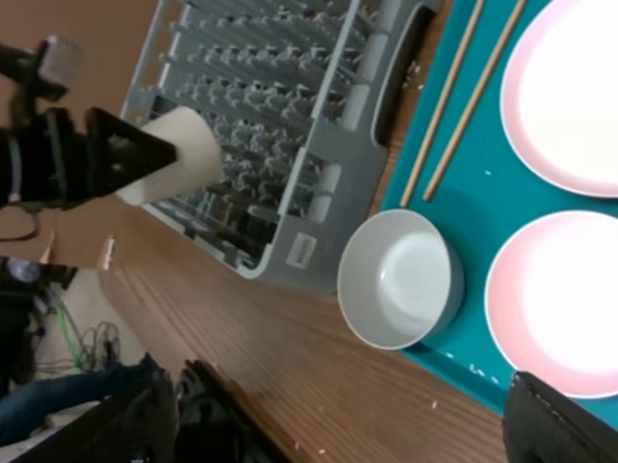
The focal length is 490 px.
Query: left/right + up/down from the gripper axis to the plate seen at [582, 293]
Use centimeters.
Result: The in-plane displacement from the gripper axis to the plate seen at [582, 293] amounts to 17.2cm right and 11.8cm down.
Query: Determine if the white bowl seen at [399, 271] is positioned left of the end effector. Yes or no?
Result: No.
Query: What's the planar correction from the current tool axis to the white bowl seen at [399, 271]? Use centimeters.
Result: It's 5.7cm right and 16.6cm down in the gripper's frame.
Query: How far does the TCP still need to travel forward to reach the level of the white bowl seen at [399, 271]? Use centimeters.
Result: 32.9cm.
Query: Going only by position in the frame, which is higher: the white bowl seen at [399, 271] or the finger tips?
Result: In the frame, the white bowl seen at [399, 271] appears higher than the finger tips.
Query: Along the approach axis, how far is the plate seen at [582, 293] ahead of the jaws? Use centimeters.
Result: The plate seen at [582, 293]: 21.7cm.
